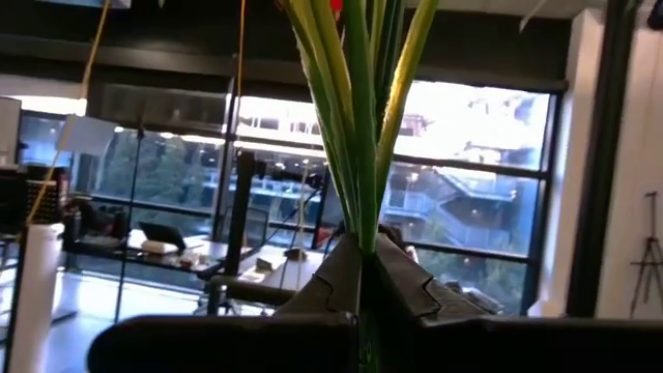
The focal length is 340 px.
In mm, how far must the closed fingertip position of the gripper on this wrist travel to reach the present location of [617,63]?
763

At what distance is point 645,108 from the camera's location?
2699mm

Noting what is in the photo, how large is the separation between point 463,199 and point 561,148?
972 millimetres

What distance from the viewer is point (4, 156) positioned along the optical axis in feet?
10.44

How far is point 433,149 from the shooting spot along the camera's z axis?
3385mm

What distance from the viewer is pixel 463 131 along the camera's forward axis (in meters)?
3.36

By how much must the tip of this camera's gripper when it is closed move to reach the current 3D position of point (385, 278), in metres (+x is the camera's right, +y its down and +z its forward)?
(0.002, 0.001, -0.032)

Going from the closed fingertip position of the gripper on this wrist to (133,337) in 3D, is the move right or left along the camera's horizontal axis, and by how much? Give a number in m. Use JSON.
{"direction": "left", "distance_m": 0.031}

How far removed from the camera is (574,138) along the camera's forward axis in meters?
2.92

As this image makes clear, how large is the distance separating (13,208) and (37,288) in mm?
519

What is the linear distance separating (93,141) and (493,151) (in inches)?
154.51

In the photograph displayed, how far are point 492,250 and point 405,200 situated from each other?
993 millimetres

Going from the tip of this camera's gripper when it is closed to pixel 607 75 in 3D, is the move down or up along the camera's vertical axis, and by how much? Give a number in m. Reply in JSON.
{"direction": "up", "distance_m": 0.231}

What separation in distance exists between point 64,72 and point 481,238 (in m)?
4.67

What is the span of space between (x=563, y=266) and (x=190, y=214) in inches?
140.82

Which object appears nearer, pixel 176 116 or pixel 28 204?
pixel 28 204

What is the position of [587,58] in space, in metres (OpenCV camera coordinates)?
(2.219, -1.152, 2.909)

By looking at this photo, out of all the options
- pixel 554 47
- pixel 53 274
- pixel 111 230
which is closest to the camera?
pixel 53 274

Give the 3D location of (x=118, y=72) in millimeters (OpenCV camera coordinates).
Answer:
(-2278, -1244, 3505)

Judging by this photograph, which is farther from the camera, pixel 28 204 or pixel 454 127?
pixel 454 127

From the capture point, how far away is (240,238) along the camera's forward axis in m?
1.09

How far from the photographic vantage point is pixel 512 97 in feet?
10.83

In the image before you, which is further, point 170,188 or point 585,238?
point 170,188

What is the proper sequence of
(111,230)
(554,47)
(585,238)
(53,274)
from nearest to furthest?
(585,238) < (53,274) < (111,230) < (554,47)

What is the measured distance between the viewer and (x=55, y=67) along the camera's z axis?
11.571 feet

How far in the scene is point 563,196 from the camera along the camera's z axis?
2.96 metres

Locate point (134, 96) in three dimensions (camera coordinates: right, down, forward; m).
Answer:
(-2.099, -0.975, 3.485)
